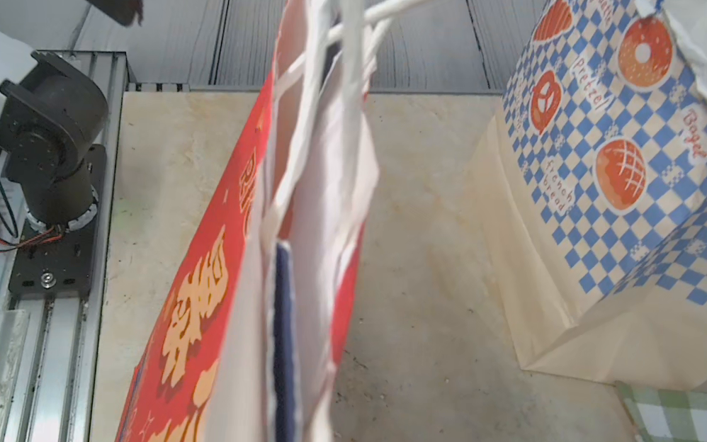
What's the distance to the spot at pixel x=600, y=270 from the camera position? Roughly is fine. 0.38 m
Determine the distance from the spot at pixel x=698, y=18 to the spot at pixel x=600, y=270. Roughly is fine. 0.28 m
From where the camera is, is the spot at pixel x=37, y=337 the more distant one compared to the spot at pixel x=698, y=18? no
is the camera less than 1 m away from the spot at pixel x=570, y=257 yes
